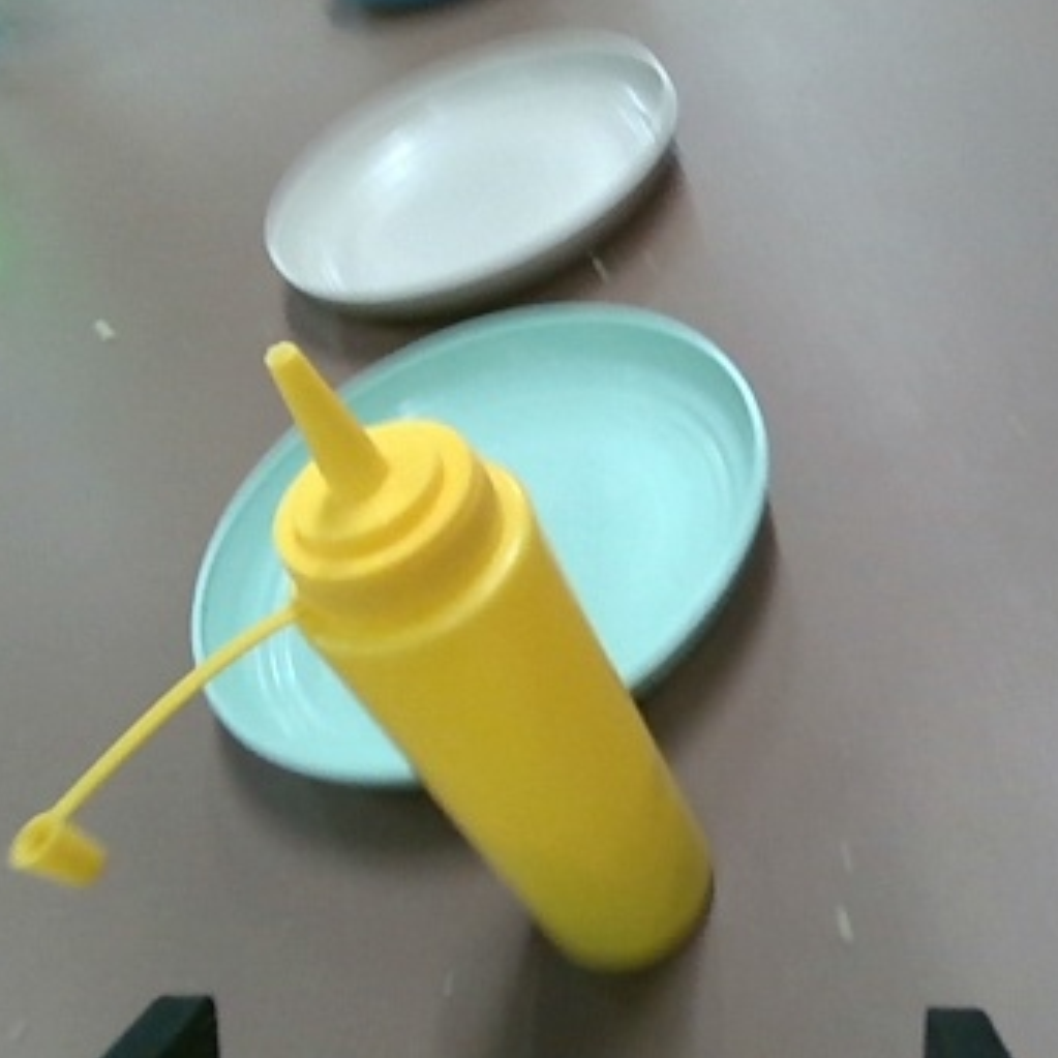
Could you figure out which of the yellow squeeze bottle at pixel (439,603) and the mint-green plate is farther away?
(1) the yellow squeeze bottle
(2) the mint-green plate
Answer: 2
Before the grasp: does the yellow squeeze bottle at pixel (439,603) fit within a 2.6 inches grip aperture?
(1) Yes
(2) No
Answer: 1
